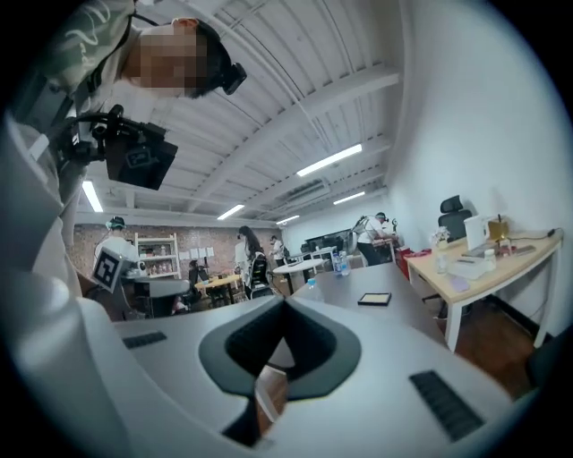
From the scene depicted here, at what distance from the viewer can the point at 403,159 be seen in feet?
7.214

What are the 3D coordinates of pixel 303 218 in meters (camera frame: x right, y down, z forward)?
(0.671, -0.361, 5.427)

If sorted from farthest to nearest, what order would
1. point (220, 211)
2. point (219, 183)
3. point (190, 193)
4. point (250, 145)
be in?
point (220, 211)
point (190, 193)
point (219, 183)
point (250, 145)

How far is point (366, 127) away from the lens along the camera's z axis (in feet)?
7.004

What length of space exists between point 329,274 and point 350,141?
2.871 meters

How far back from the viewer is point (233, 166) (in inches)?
86.43

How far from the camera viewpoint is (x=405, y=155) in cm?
203.2

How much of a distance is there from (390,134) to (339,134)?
1.142m

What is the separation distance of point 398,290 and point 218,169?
3163 mm

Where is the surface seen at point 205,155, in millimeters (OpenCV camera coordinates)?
(-1504, -1348, 2118)

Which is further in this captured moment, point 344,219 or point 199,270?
point 344,219

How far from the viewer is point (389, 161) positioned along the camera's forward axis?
109.87 inches

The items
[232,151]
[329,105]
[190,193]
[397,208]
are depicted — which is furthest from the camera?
[397,208]

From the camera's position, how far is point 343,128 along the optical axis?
214.7 cm

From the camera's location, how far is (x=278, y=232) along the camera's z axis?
565.0 centimetres

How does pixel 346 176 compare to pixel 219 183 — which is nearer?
pixel 219 183

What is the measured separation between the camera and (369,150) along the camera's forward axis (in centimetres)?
253.2

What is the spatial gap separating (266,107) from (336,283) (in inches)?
91.57

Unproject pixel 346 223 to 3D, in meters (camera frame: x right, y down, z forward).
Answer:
(2.202, -0.164, 4.758)

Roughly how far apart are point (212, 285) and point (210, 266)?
2.275 metres

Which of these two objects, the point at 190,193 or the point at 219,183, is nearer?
the point at 219,183

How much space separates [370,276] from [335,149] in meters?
2.925

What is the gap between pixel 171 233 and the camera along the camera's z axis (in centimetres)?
333.0
